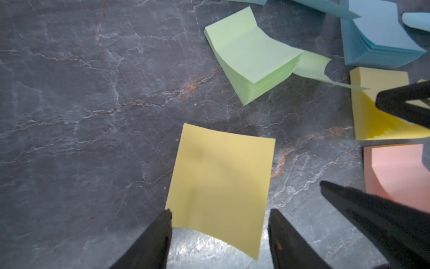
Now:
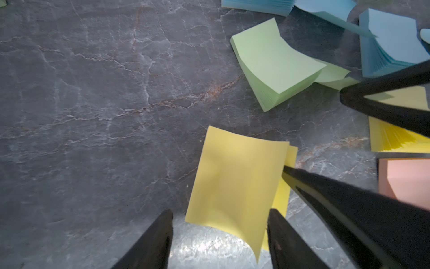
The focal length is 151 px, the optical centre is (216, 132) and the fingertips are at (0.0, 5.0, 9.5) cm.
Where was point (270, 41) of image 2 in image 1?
[246, 31]
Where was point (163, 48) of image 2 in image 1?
[132, 44]
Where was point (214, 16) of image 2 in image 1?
[187, 7]
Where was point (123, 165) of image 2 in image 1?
[94, 170]
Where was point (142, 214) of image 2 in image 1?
[118, 221]
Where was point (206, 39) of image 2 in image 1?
[179, 32]
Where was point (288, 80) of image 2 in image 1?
[264, 69]
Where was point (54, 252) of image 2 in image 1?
[22, 267]
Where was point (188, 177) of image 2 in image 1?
[165, 178]
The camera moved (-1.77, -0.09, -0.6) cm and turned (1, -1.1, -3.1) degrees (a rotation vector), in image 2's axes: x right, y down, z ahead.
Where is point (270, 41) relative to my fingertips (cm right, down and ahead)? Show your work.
In image 1: (246, 31)
Lens distortion: small
Without the rotation = (246, 31) rotated by (-1, 1.1, 3.1) degrees = (254, 36)
Shift in x = 254 - 270 = -16 px
Pixels from centre = 254 - 216 = 38 px
Depth = (focal length * move right - pixels from centre * move ahead) / shift = (151 * (-1.77) - 38 * (-0.6)) / (-16) = (-267.27 - (-22.8)) / (-16) = -244.47 / (-16) = 15.3 cm
Right of the camera ≈ 5.4 cm
Down from the camera ≈ -8.7 cm
Offset = (right, down, depth) - fingertips = (5.4, -8.7, 15.3) - (0.0, 5.0, 9.5) = (5.4, -13.7, 5.8) cm
Would closing now pinch that exact spot? no
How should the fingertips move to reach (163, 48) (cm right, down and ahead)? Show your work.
In image 1: (132, 44)
Lens distortion: small
Without the rotation = (132, 44) rotated by (-1, 1.1, 3.1) degrees = (141, 44)
Shift in x = 141 - 163 = -22 px
Pixels from centre = 141 - 216 = -75 px
Depth = (focal length * move right - pixels from centre * move ahead) / shift = (151 * (-1.77) - (-75) * (-0.6)) / (-22) = (-267.27 - 45) / (-22) = -312.27 / (-22) = 14.2 cm
Right of the camera ≈ -5.0 cm
Down from the camera ≈ -7.4 cm
Offset = (right, down, depth) - fingertips = (-5.0, -7.4, 14.2) - (0.0, 5.0, 9.5) = (-5.0, -12.4, 4.7) cm
Would closing now pinch that exact spot? no
